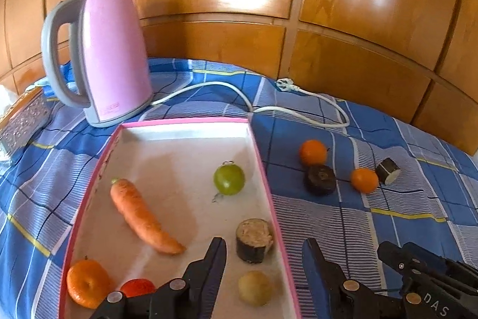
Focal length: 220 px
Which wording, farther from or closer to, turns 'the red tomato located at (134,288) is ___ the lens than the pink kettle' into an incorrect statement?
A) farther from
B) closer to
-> A
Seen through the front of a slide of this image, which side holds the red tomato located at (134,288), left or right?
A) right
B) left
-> B
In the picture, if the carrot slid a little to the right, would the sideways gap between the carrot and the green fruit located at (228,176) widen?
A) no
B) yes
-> A
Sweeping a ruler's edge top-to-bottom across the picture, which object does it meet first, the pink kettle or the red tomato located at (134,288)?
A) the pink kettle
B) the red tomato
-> A
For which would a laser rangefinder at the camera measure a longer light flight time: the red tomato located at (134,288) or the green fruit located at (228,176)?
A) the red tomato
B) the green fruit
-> B
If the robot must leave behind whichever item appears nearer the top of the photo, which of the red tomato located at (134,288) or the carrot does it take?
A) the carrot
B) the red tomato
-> B
